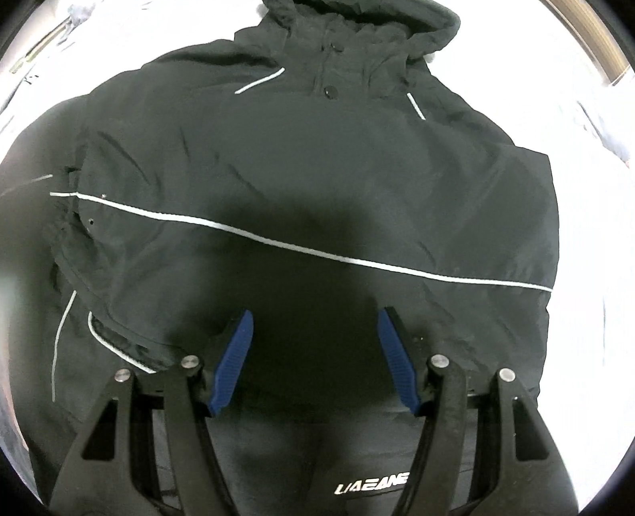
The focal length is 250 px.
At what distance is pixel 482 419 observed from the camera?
56 mm

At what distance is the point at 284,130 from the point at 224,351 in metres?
0.14

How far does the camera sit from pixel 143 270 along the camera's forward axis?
11.4 centimetres

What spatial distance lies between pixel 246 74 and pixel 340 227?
0.15 meters

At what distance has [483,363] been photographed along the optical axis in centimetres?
12.7

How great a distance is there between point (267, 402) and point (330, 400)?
33 mm

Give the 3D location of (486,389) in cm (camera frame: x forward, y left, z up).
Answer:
(6.1, -5.9, -4.6)

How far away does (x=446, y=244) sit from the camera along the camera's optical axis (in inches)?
5.66

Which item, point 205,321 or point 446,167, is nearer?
point 205,321

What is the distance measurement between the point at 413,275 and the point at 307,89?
0.504ft

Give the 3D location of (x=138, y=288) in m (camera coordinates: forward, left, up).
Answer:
(0.111, 0.101, -0.018)

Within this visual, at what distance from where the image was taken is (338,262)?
0.436 feet

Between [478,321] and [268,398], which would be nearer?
[268,398]

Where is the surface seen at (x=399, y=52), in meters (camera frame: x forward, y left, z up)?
(0.173, -0.083, 0.208)

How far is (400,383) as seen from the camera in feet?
0.26

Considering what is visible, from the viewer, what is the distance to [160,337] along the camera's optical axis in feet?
0.35

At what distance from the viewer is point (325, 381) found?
11.8cm

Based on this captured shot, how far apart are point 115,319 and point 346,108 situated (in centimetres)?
20.9

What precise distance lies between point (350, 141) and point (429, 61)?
241 millimetres

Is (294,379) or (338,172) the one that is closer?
(294,379)

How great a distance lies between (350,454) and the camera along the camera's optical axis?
10.9 centimetres
